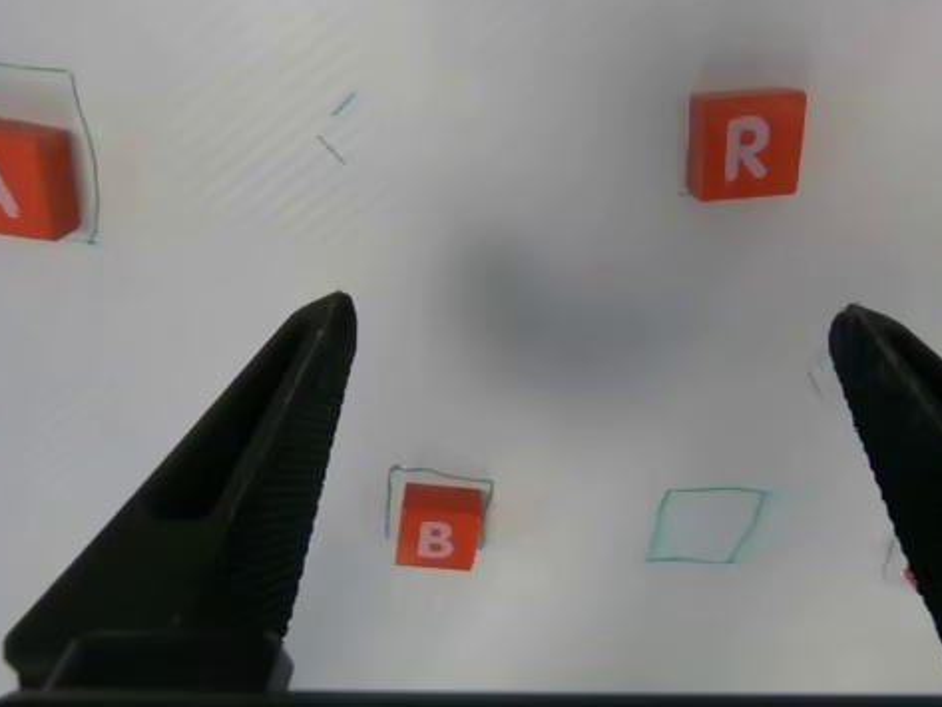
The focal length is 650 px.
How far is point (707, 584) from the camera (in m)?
0.285
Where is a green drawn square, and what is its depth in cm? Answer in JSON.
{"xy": [706, 516], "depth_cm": 26.7}
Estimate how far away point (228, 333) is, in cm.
21.4
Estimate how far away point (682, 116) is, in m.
0.194
